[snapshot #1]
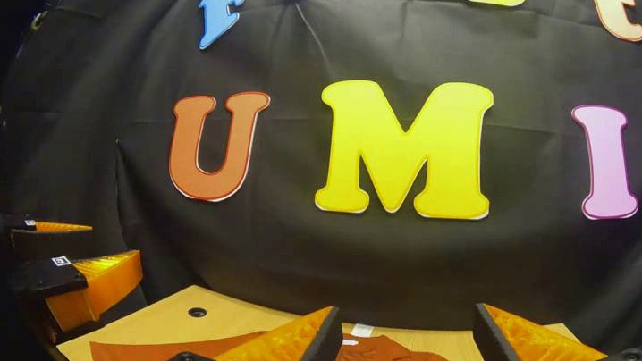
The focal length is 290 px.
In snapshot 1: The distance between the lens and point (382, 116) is 587 mm.
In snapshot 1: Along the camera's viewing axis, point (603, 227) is 411 mm out.
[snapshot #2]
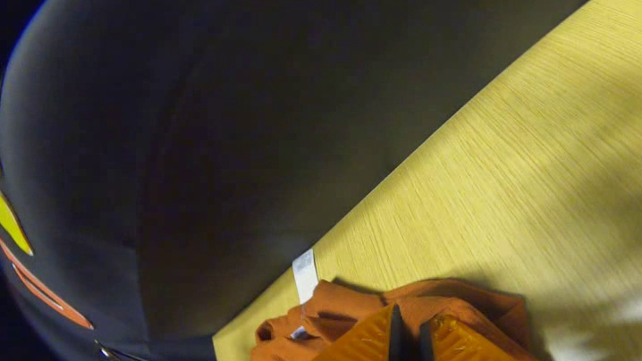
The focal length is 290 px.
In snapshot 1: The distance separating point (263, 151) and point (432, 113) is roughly 395 mm.
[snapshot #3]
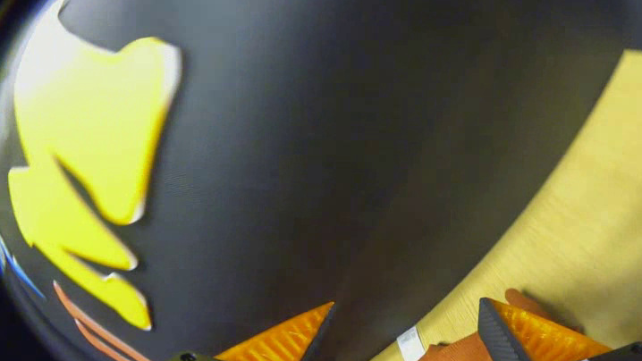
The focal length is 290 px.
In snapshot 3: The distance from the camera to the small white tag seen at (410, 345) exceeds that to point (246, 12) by 190 mm.
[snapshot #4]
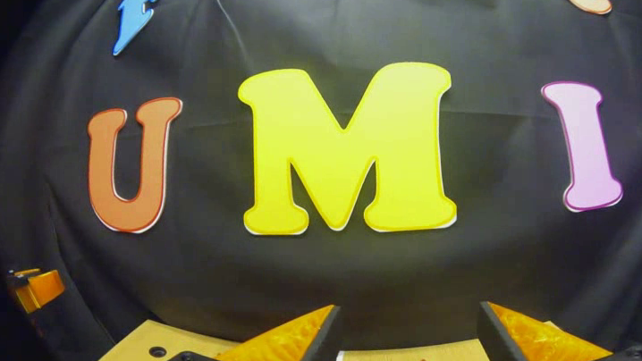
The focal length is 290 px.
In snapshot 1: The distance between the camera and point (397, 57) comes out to 585 mm.
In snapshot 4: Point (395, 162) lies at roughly 456 mm from the camera.
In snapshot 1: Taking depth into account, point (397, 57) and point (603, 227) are 669 mm apart.
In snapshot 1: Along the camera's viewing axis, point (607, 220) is 406 mm out.
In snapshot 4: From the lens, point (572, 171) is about 395 mm away.
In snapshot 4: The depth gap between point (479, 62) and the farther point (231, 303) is 88 mm.
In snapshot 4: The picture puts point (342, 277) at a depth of 478 mm.
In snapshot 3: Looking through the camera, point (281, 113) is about 188 mm away.
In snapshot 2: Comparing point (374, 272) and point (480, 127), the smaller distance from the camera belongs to point (480, 127).
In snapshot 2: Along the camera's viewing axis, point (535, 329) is 113 mm out.
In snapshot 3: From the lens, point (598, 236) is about 175 mm away.
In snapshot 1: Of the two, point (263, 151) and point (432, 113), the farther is point (263, 151).
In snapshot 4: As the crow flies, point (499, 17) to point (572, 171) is 406 mm.
